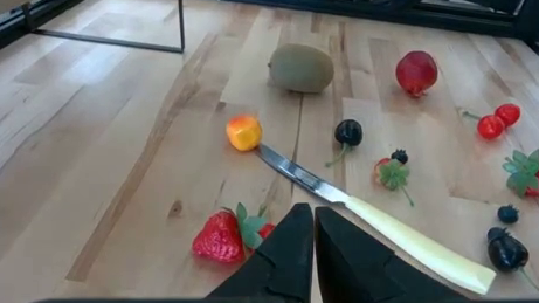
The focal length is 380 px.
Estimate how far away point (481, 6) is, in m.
0.743
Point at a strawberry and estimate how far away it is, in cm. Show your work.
Position in the image: (531, 179)
Edges: (529, 156), (529, 195)
Apparent span = 195 − 156 = 39 px
Physical span ≈ 3.4 cm
Distance = focal length × physical span ÷ apparent span = 380 × 3.4 ÷ 39 = 33.1 cm
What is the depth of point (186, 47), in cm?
49.6
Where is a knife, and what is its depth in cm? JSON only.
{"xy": [456, 268], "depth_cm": 24.6}
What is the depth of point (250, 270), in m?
0.067
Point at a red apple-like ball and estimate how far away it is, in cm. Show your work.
Position in the image: (414, 69)
Edges: (401, 86), (432, 58)
Apparent span = √((432 − 401)² + (86 − 58)²) = 42 px
Physical span ≈ 4.6 cm
Distance = focal length × physical span ÷ apparent span = 380 × 4.6 ÷ 42 = 41.6 cm
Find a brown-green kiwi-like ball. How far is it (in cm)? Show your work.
Position in the image: (301, 64)
Edges: (270, 62), (332, 74)
Apparent span = √((332 − 270)² + (74 − 62)²) = 63 px
Physical span ≈ 6.9 cm
Distance = focal length × physical span ÷ apparent span = 380 × 6.9 ÷ 63 = 41.6 cm
